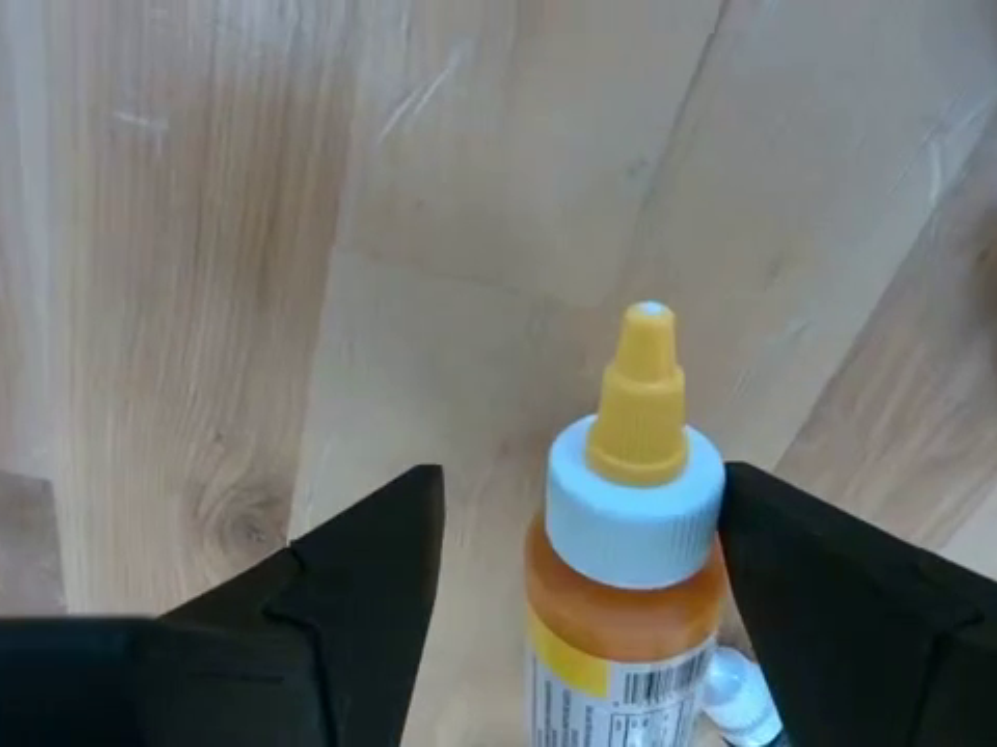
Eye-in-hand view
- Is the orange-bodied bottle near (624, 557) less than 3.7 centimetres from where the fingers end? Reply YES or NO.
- YES
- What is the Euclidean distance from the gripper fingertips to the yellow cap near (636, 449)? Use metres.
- The gap is 0.02 metres.
